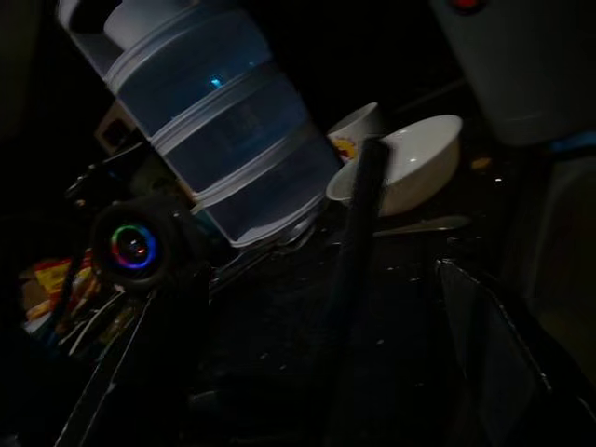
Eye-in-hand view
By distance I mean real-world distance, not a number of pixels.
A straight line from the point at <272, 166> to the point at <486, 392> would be 48.3 cm long.
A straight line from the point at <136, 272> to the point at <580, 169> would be 59.6 cm long.
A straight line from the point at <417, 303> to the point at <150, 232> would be 45.6 cm long.
